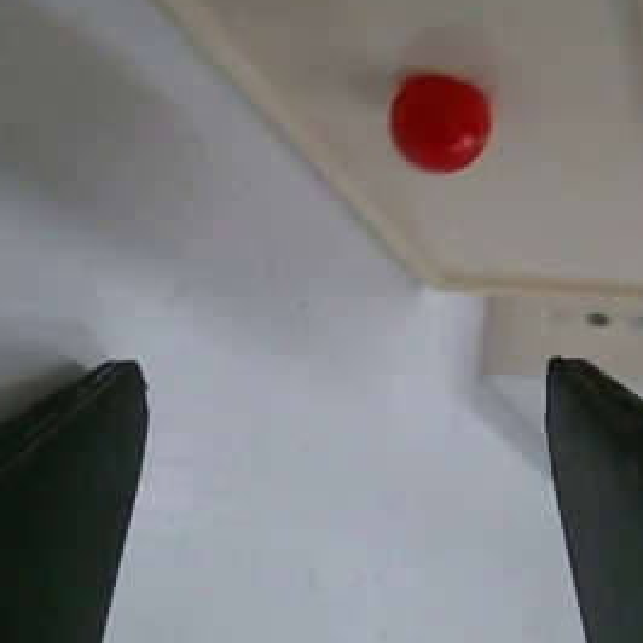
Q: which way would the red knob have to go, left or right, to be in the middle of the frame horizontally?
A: left
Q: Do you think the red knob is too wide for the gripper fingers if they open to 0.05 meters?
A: no
